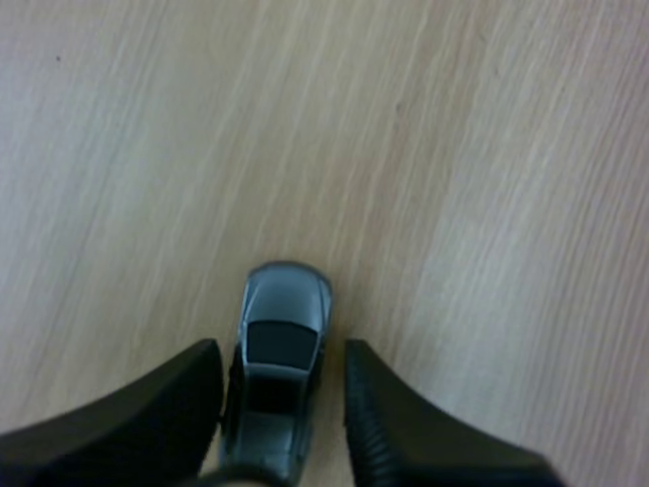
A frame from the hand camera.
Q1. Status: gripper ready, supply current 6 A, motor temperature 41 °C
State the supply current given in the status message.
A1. 6 A

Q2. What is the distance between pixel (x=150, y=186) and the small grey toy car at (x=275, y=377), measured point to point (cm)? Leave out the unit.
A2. 7.4

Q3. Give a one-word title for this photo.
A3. Grasping

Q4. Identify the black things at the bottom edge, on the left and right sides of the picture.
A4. gripper fingers

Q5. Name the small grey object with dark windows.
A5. toy car

